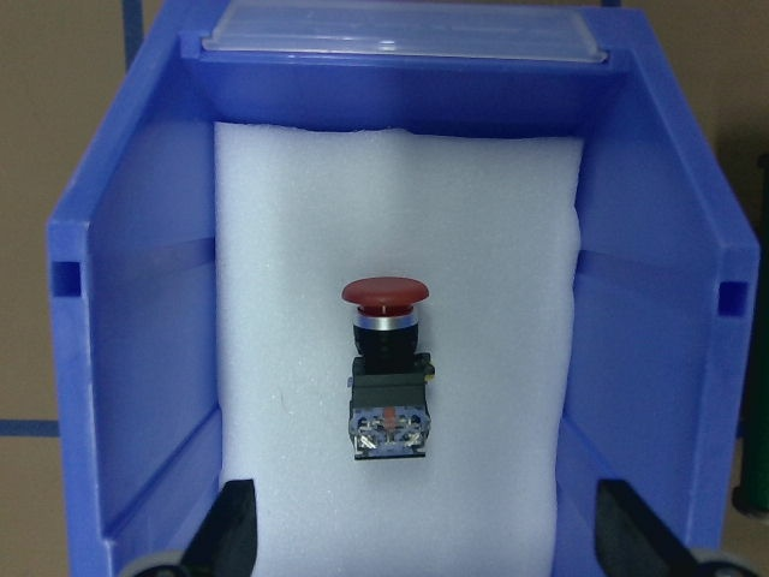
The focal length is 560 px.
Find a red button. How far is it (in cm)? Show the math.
Position in the image: (380, 295)
Opposite edges: (343, 296), (427, 296)
Size in pixels = 427 − 343 = 84 px
Actual size ≈ 3.7 cm
Distance = focal length × actual size ÷ size in pixels = 560 × 3.7 ÷ 84 = 24.7 cm
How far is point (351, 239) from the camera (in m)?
0.266
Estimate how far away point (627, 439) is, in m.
0.217
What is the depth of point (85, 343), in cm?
16.5
